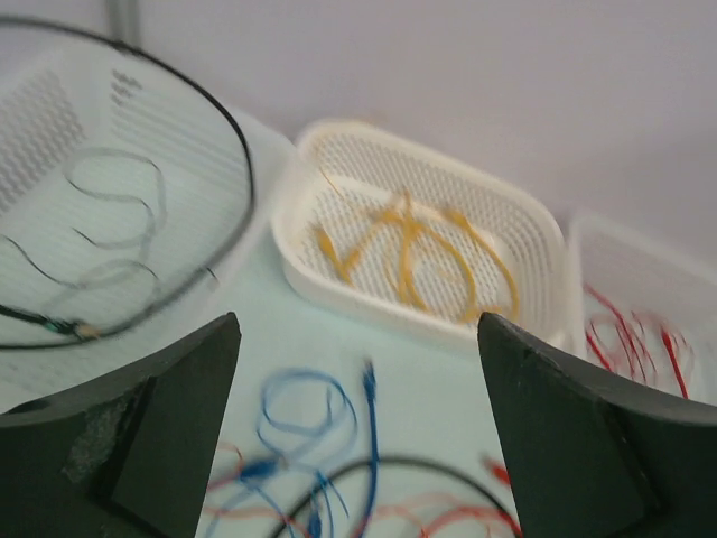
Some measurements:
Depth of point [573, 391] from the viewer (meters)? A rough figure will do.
About 0.08 m from the camera.
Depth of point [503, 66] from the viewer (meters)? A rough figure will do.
About 0.46 m from the camera.
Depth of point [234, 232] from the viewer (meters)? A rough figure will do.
About 0.48 m from the camera.
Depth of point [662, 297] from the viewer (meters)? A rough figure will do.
About 0.63 m from the camera.
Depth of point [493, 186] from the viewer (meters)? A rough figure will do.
About 0.57 m from the camera.
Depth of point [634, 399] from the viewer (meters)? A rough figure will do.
About 0.08 m from the camera.
